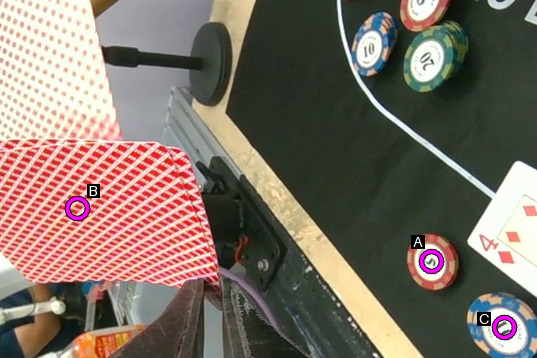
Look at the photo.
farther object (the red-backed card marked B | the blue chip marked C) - the blue chip
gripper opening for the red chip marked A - 3.8 cm
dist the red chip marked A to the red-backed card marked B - 27.4 cm
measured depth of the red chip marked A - 32.8 cm
